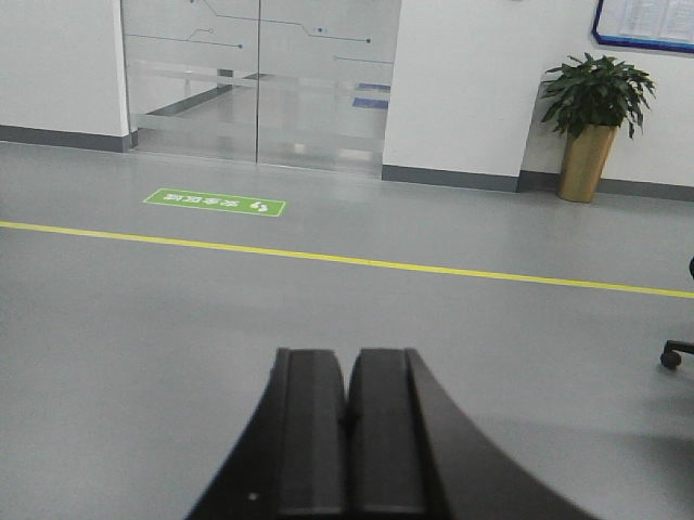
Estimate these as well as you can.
- Give me the range from the camera to the spot at [61, 131].
A) 12.9 ft B) 22.2 ft
- A
- Where along the depth axis is the spot at [133, 290], counting from the camera?
A) 4.1 ft B) 6.7 ft
- B
- The spot at [287, 324] further away than the spot at [673, 39]?
A) No B) Yes
- A
- Say whether the spot at [611, 160] sits closer to the lens than the spot at [612, 264] does.
A) No B) Yes
- A
- i need the depth for the spot at [499, 411]
A) 5.2 ft B) 0.5 ft C) 2.4 ft D) 1.1 ft
- A
- Distance from the spot at [611, 160] to the spot at [612, 264]?
A) 1.7 ft B) 2.9 ft C) 5.1 ft D) 9.1 ft
- C
